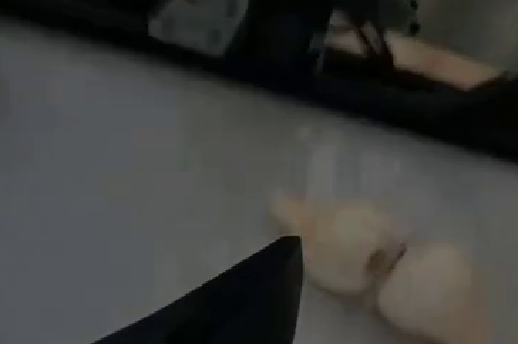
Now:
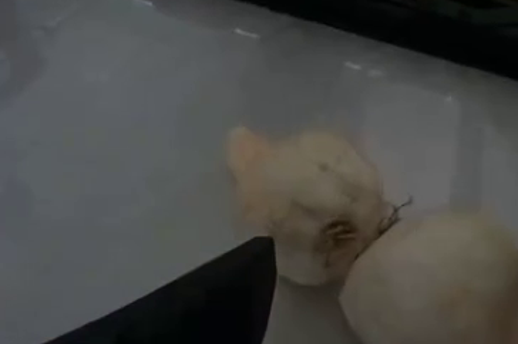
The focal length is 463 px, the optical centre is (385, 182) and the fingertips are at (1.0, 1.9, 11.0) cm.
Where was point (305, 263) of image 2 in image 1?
[359, 282]
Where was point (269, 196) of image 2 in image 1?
[338, 242]
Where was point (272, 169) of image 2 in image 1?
[335, 228]
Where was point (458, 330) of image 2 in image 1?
[456, 307]
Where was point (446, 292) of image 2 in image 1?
[449, 288]
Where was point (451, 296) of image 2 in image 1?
[452, 290]
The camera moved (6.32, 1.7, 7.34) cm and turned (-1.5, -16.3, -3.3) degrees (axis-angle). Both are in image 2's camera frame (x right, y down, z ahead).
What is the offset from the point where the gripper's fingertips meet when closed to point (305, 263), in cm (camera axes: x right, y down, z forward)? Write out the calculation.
In image 1: (359, 282)
Lens distortion: small
Without the rotation = (359, 282) rotated by (1.5, 16.3, 3.3) degrees = (487, 274)
Disparity in x = 487 - 305 = 182 px
Pixels from centre = 487 - 385 = 102 px
Depth = (focal length × move right - pixels from centre × move ahead) / disparity = (463 × 6.32 - 102 × 7.34) / 182 = (2926.16 - 748.68) / 182 = 2177.48 / 182 = 12.0 cm
Right of the camera = (x - centre x) × depth / focal length = (305 - 385) × 12.0 / 463 = -2.1 cm
Down from the camera = (y - centre y) × depth / focal length = (263 - 182) × 12.0 / 463 = 2.1 cm
From the fingertips = (right, down, depth) - fingertips = (-2.1, 2.1, 12.0) - (1.0, 1.9, 11.0) = (-3.1, 0.2, 1.0) cm
Would the fingertips close on that exact spot? maybe
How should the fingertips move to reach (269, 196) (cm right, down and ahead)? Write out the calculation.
In image 1: (338, 242)
Lens distortion: small
Without the rotation = (338, 242) rotated by (1.5, 16.3, 3.3) degrees = (468, 231)
Disparity in x = 468 - 269 = 199 px
Pixels from centre = 468 - 385 = 83 px
Depth = (focal length × move right - pixels from centre × move ahead) / disparity = (463 × 6.32 - 83 × 7.34) / 199 = (2926.16 - 609.22) / 199 = 2316.94 / 199 = 11.6 cm
Right of the camera = (x - centre x) × depth / focal length = (269 - 385) × 11.6 / 463 = -2.9 cm
Down from the camera = (y - centre y) × depth / focal length = (196 - 182) × 11.6 / 463 = 0.4 cm
From the fingertips = (right, down, depth) - fingertips = (-2.9, 0.4, 11.6) - (1.0, 1.9, 11.0) = (-3.9, -1.5, 0.6) cm
Would the fingertips close on that exact spot? maybe
